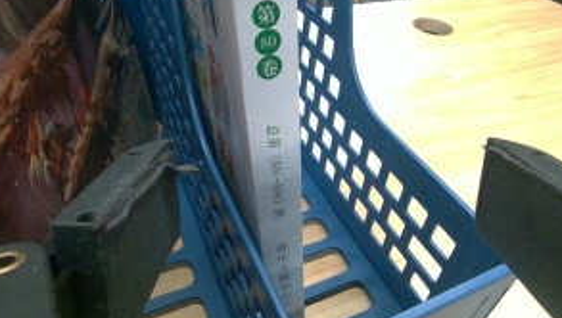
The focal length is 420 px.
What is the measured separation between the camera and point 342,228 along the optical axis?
0.253 metres

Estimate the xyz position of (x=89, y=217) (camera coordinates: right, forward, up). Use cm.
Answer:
(-3.1, 6.7, -0.9)

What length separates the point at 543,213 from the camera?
7.6 cm

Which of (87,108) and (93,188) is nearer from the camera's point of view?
(93,188)

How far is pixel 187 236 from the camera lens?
242mm

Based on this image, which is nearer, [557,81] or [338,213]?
[338,213]

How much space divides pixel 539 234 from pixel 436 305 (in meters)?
0.055

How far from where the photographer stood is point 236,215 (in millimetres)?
147

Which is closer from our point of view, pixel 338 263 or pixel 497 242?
pixel 497 242

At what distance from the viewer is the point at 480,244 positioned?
155mm

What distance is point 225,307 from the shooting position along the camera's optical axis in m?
0.212

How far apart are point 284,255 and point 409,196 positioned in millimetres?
67

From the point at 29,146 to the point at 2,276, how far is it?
0.276 feet

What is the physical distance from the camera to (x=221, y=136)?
0.159 meters

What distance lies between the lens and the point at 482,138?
1.107 feet

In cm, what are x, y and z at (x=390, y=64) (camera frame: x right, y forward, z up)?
(11.3, 42.2, 9.8)

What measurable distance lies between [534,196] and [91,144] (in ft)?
0.531

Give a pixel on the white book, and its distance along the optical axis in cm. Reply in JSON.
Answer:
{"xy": [265, 102], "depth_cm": 11.3}
